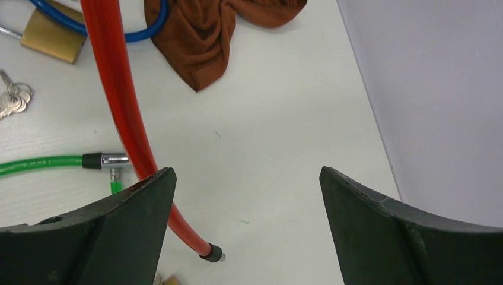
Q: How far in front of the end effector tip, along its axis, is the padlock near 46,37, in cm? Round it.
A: 19 cm.
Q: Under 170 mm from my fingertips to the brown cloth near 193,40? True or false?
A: False.
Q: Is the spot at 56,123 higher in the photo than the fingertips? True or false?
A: True.
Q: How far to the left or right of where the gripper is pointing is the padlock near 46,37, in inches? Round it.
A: Left by 9 in.
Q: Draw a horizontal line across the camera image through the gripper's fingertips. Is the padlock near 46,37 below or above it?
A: Above.
